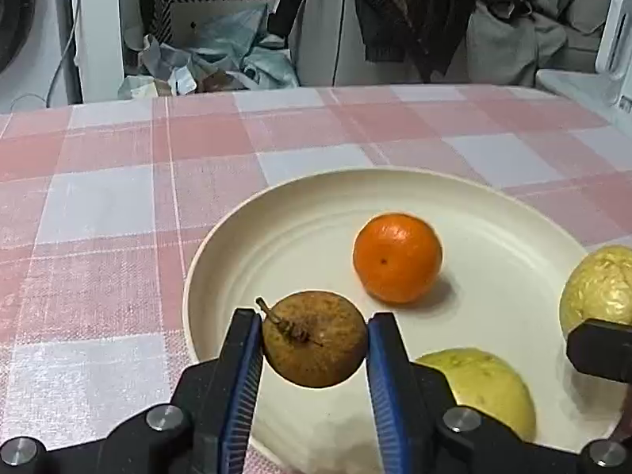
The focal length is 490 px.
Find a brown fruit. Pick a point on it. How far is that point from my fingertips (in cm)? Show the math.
Where the fingertips would meet: pixel (314, 325), depth ≈ 13.1 cm
Brown fruit: pixel (316, 333), depth ≈ 11.3 cm
Forward = object depth - fingertip depth = 11.3 - 13.1 = -1.8 cm
Right of the fingertips ≈ 0.0 cm
Down from the fingertips ≈ -0.3 cm
Total distance = √(forward² + right² + down²) = √((-1.8)² + 0.0² + (-0.3)²) = 1.8 cm
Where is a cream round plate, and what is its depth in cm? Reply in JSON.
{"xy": [289, 240], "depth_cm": 25.3}
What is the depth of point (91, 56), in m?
1.18
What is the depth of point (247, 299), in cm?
22.0
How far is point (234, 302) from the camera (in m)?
0.21
